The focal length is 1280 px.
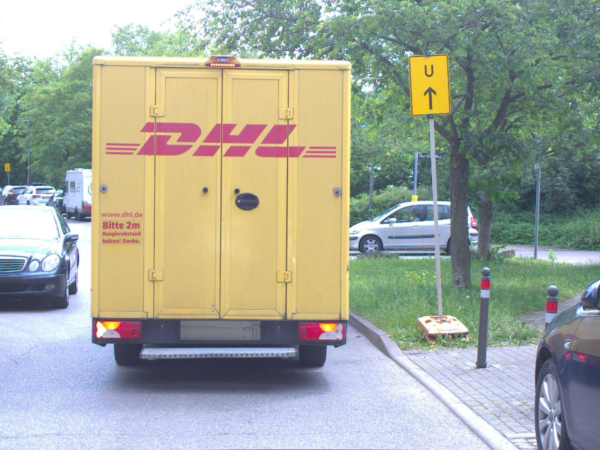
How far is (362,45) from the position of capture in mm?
18857

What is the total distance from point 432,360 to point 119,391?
3391mm

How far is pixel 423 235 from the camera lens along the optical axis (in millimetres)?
35619

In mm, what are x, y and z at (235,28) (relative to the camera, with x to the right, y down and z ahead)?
(-955, -2905, 19106)

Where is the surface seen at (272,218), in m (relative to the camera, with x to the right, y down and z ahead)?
(-0.22, -0.06, 10.18)

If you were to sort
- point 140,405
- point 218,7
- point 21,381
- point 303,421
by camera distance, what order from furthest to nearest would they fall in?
point 218,7 → point 21,381 → point 140,405 → point 303,421

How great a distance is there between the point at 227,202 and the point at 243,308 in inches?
33.1

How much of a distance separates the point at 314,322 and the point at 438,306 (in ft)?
21.7

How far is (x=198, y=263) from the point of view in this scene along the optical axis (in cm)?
1013

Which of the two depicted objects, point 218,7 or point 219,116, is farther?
point 218,7

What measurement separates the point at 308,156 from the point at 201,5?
10.3 metres

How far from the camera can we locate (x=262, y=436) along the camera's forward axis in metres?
8.34

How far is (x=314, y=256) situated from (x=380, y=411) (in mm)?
1432

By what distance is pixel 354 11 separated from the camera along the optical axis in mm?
17515

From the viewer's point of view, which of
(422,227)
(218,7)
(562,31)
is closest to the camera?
(562,31)

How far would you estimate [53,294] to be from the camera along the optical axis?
18.0 meters

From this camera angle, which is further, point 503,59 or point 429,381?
point 503,59

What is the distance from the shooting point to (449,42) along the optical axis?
16.5 meters

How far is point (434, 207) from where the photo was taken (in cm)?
3631

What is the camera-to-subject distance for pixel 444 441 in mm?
8326

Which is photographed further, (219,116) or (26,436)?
(219,116)

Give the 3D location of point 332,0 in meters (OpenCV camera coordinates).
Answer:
(0.43, -3.00, 17.32)

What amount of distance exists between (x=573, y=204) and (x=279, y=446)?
33.8 meters
